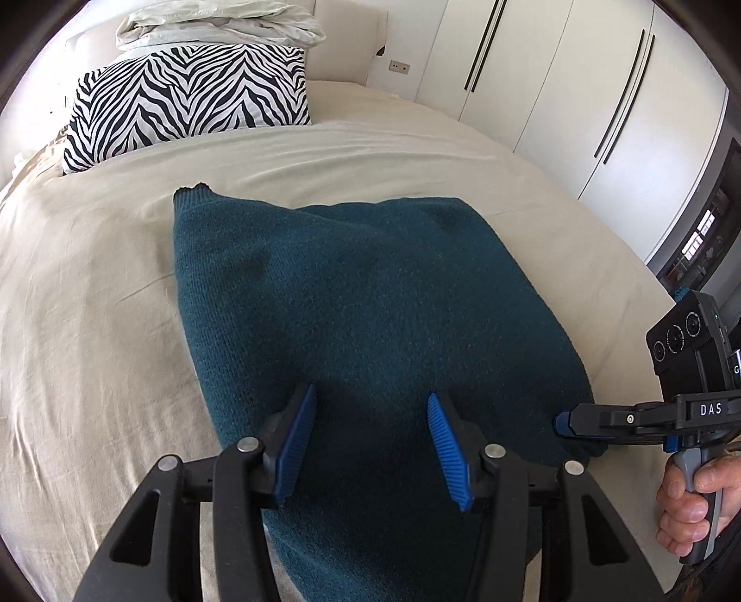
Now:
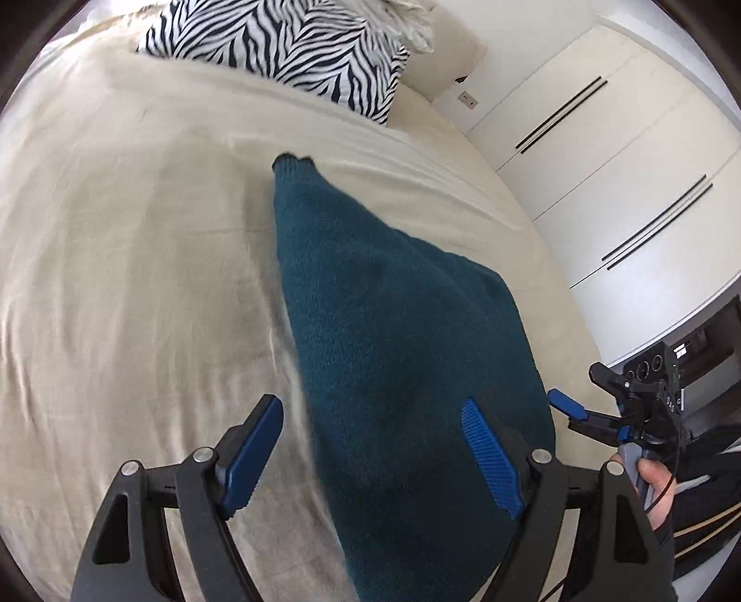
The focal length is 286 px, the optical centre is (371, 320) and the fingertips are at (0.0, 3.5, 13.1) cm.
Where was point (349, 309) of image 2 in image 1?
[220, 318]
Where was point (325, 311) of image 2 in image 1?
[199, 328]
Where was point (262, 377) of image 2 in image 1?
[190, 403]
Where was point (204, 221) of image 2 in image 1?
[127, 288]
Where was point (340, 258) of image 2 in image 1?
[212, 269]
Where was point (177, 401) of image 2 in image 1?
[126, 442]
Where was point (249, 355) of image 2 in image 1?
[176, 387]
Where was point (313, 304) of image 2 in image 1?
[191, 325]
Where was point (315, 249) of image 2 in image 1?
[191, 270]
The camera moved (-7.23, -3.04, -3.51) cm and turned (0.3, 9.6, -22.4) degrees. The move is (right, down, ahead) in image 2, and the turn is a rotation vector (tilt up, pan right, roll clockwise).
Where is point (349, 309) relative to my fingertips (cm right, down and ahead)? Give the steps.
In image 1: (220, 318)
Lens distortion: noticeable, but triangulation still works here
With the camera's turn undone = (220, 318) rotated by (-0.3, -9.6, 22.4) degrees = (167, 246)
Shift in x = 167 - 349 = -182 px
Pixels from centre = 167 - 371 = -204 px
Depth = (focal length · move right - pixels from centre · move ahead) / shift = (286 · (-7.23) - (-204) · (-3.51)) / (-182) = (-2067.78 - 716.04) / (-182) = -2783.82 / (-182) = 15.3 cm
Right of the camera = (x - centre x) · depth / focal length = (349 - 371) · 15.3 / 286 = -1.2 cm
Down from the camera = (y - centre y) · depth / focal length = (309 - 320) · 15.3 / 286 = -0.6 cm
From the fingertips = (right, down, depth) - fingertips = (-1.2, -0.6, 15.3) - (0.0, 3.5, 13.1) = (-1.2, -4.1, 2.2) cm
Is that point where the fingertips would close? no
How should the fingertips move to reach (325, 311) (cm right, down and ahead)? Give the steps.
In image 1: (199, 328)
Lens distortion: too large to triangulate
Depth by eye ≈ 15.0 cm
Right of the camera = (x - centre x) · depth / focal length = (325 - 371) · 15.0 / 286 = -2.4 cm
Down from the camera = (y - centre y) · depth / focal length = (311 - 320) · 15.0 / 286 = -0.5 cm
From the fingertips = (right, down, depth) - fingertips = (-2.4, -0.5, 15.0) - (0.0, 3.5, 13.1) = (-2.4, -4.0, 1.9) cm
Is that point where the fingertips would close? no
